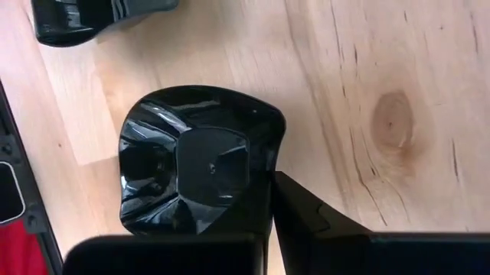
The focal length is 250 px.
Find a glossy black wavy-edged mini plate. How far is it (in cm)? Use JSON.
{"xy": [203, 132], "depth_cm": 10.9}
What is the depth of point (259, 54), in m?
0.122
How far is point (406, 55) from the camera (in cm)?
10.2
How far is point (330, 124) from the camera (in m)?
0.116
